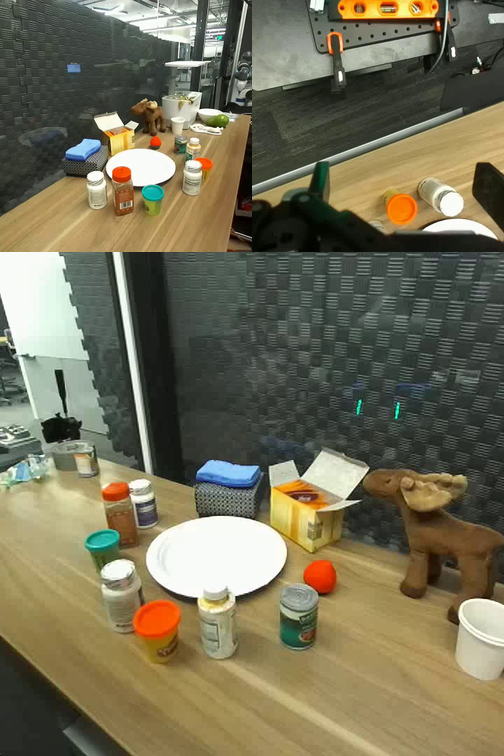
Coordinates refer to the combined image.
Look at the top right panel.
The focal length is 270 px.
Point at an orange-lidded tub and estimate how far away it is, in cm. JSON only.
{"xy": [402, 208], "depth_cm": 44.7}
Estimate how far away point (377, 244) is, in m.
0.082
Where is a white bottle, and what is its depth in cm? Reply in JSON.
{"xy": [440, 197], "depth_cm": 43.0}
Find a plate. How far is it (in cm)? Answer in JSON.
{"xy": [462, 225], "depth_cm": 49.6}
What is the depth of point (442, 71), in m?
1.625
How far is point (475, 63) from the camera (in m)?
1.644
